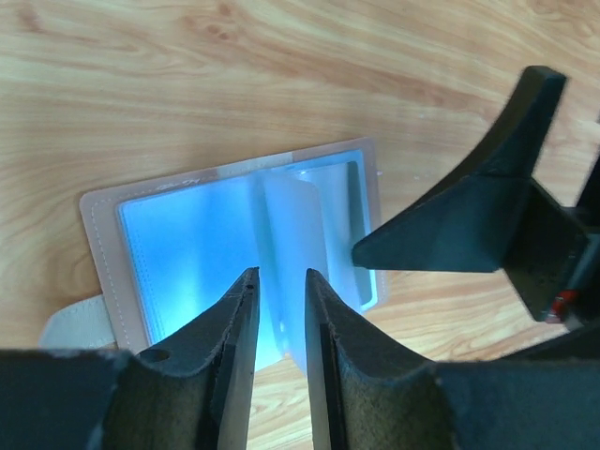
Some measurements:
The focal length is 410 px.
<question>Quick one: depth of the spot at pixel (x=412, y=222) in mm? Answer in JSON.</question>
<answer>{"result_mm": 197}</answer>
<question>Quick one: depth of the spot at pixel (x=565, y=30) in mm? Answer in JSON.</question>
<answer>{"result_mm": 373}</answer>
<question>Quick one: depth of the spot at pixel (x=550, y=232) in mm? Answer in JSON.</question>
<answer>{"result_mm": 177}</answer>
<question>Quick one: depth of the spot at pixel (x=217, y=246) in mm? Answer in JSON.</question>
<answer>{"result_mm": 190}</answer>
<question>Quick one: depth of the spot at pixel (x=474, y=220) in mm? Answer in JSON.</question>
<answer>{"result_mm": 197}</answer>
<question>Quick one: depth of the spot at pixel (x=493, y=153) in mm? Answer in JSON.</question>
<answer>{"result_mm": 179}</answer>
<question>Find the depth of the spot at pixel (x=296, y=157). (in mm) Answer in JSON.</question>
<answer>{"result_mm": 213}</answer>
